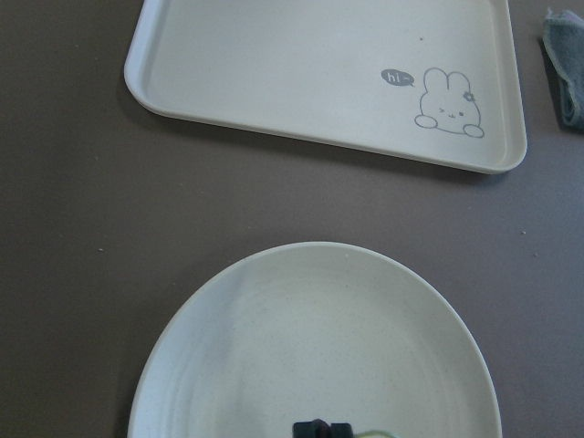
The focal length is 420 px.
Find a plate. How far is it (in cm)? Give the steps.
Position in the image: (319, 338)
Edge pixels: (158, 339), (474, 339)
Apparent span = 474 - 158 = 316 px
Actual span ~ 18.0 cm
Distance = focal length * actual span / apparent span = 420 * 18.0 / 316 = 23.9 cm
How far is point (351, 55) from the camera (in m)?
0.346
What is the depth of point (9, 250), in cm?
24.7
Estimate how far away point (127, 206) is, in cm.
26.9
